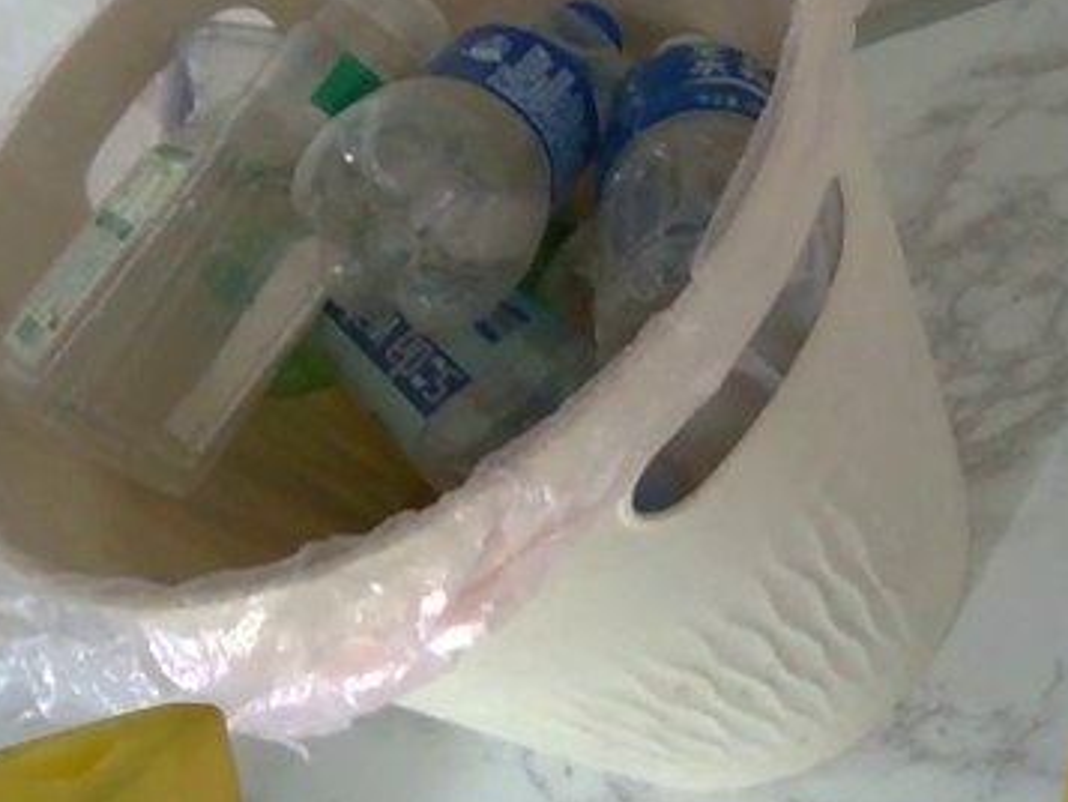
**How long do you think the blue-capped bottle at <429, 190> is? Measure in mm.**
approximately 98 millimeters

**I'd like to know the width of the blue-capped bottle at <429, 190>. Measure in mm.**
approximately 53 millimeters

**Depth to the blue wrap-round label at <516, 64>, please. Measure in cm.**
approximately 32.8 centimeters

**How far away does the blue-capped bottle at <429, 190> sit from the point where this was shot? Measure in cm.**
approximately 29.4 centimeters

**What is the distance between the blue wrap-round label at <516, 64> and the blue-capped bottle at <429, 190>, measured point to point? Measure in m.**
approximately 0.054 meters

